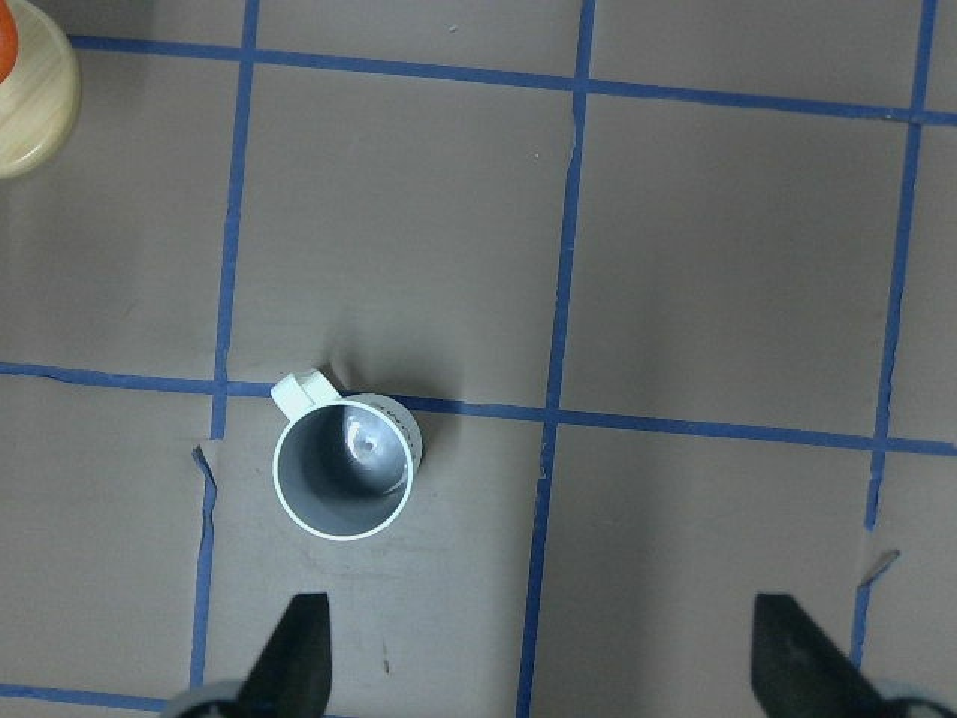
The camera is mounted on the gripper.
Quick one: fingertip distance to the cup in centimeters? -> 35.7 cm
